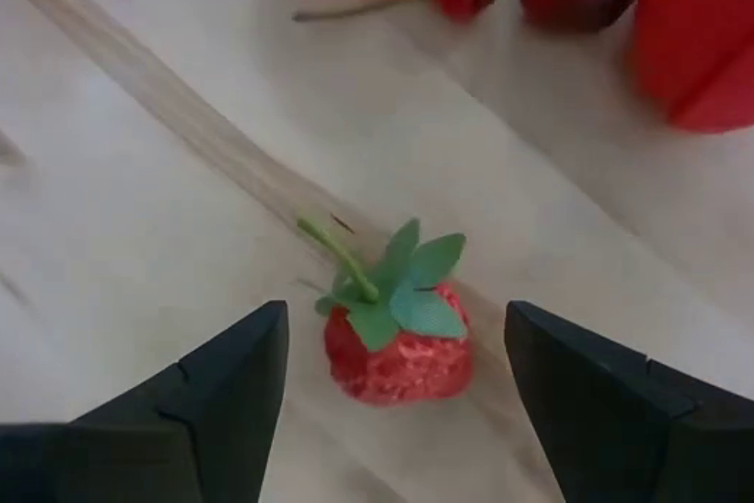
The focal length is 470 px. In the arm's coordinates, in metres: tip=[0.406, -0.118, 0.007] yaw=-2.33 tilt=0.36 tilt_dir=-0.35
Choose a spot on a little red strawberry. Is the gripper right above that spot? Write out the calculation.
Little red strawberry: pixel (398, 337)
Going straight down, the gripper lands at: (409, 319)
Gap right in the image ≈ -0.001 m
Gap up in the image ≈ 0.000 m
Image right, in the arm's axes = (cos(yaw), sin(yaw)) = (cos(-2.33), sin(-2.33)) = (-0.688, -0.725)
Image up, in the arm's axes = (-sin(yaw), cos(yaw)) = (0.725, -0.688)
Move = gap right × image right + gap up × image up = -0.001 × (-0.688, -0.725) + 0.000 × (0.725, -0.688) = (0.001, 0.001) m
Goal = tip + move = (0.406, -0.118) + (0.001, 0.001) = (0.407, -0.117) m
Length of the move = √(0.001² + 0.001²) = 0.001 m
Lined up (within 0.02 m)? 0.001 < 0.02, so yes
